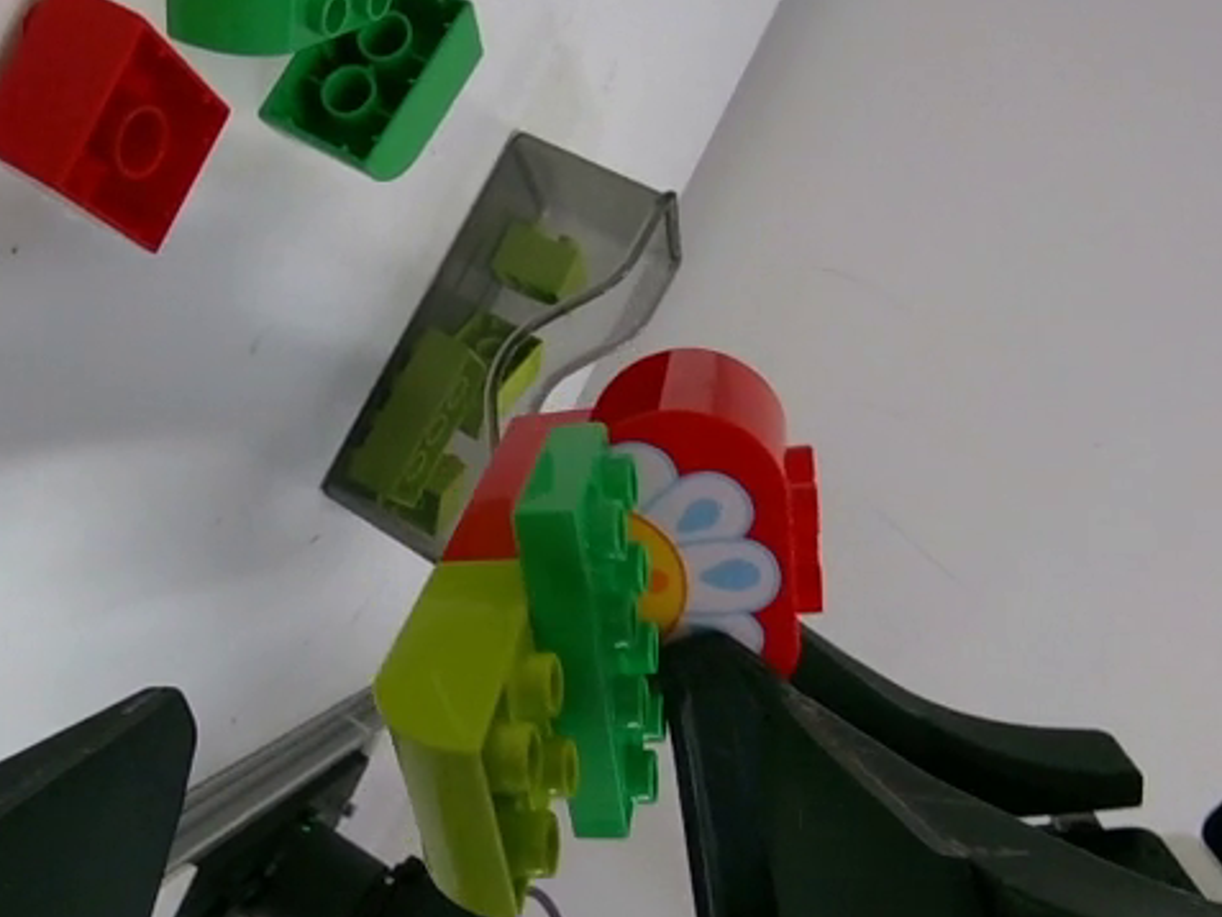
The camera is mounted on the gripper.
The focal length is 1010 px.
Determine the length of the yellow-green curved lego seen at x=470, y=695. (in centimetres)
5.0cm

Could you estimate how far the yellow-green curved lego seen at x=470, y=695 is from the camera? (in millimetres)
135mm

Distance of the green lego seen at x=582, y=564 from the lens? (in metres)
0.144m

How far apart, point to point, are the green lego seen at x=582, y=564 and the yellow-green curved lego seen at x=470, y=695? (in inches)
1.0in

